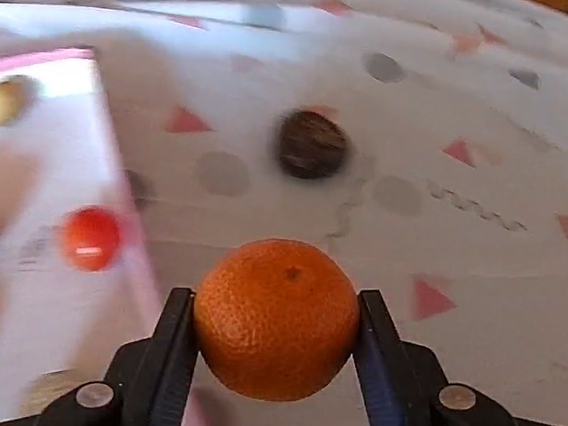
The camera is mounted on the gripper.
**the dark fruit located at (311, 145) how wide
Report lengths in inches. Digits only.**
2

**Tell me the distance between the pink tray located at (61, 156) and the dark fruit located at (311, 145). Report lengths in inches. Digits only.**
5

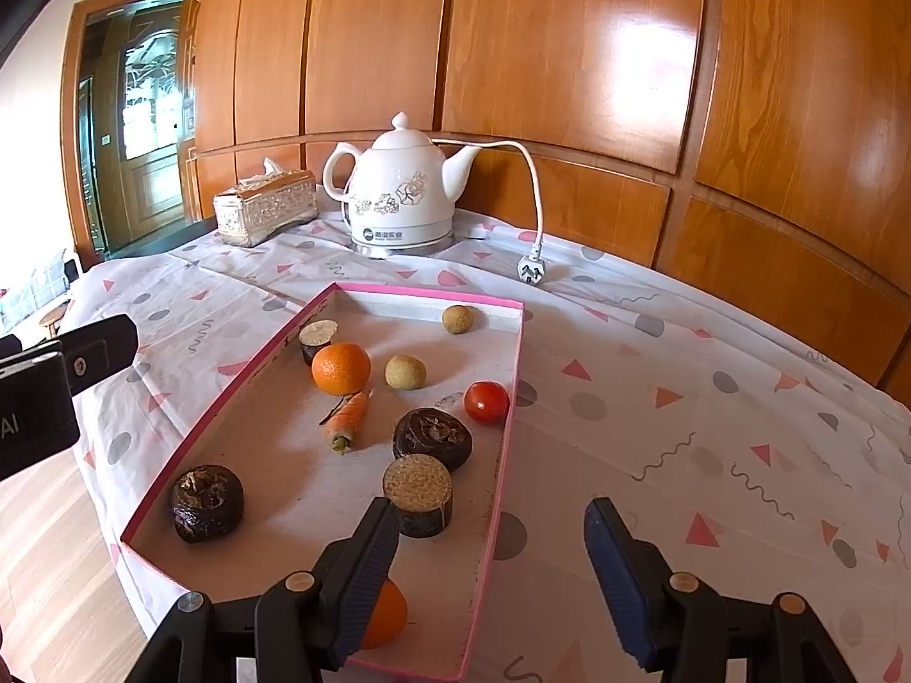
**the red tomato located at (485, 402) how wide
Report lengths in inches. Digits only.**
1

**Tell me the distance between the red tomato located at (485, 402) and the white kettle located at (400, 189). Report lengths in inches. Digits only.**
13

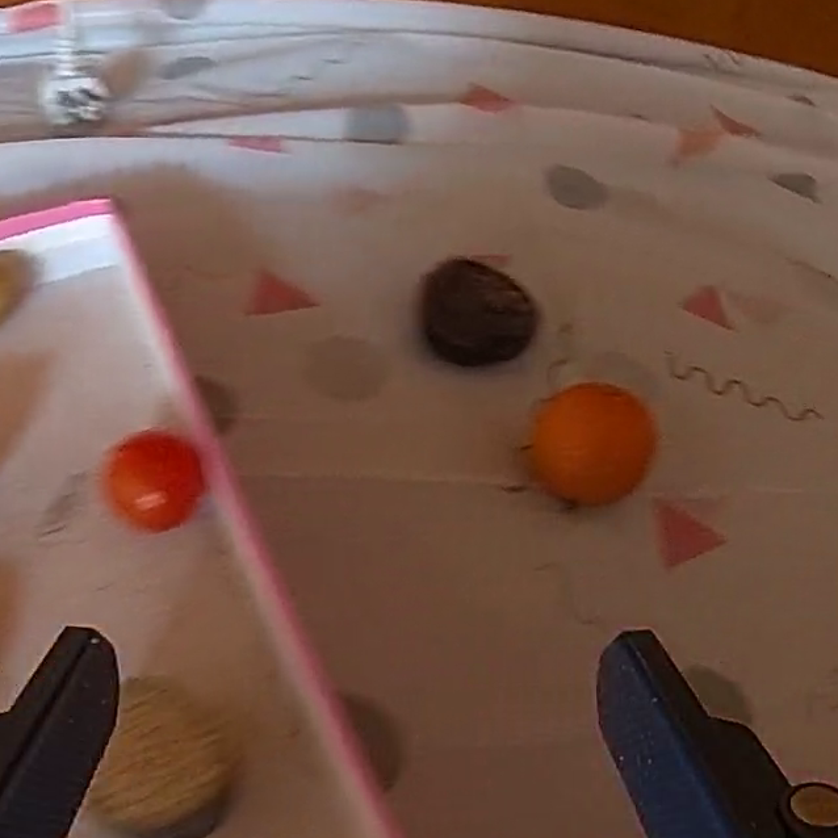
**the tomato located at (154, 477) how wide
Report lengths in inches. Digits only.**
1

**Tell me the distance between the dark round fruit located at (478, 310) and the pink-rimmed tray located at (155, 614). Report lengths in inches. Digits only.**
6

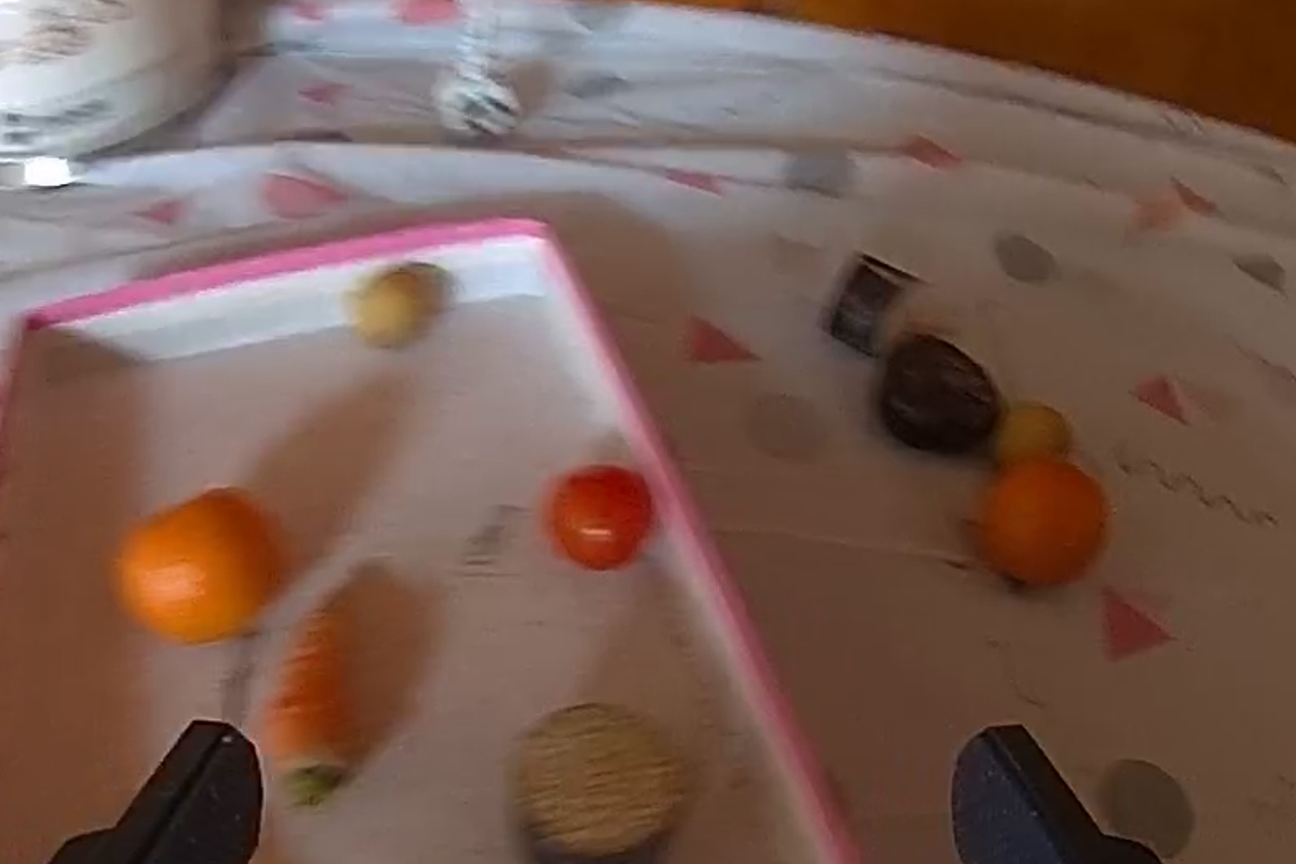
**the red tomato-like fruit located at (602, 515) how wide
Report lengths in inches. Digits only.**
1

**Tell me the distance between the dark round fruit located at (936, 390) and the small pale fruit located at (398, 304). Report lengths in inches. Digits only.**
7

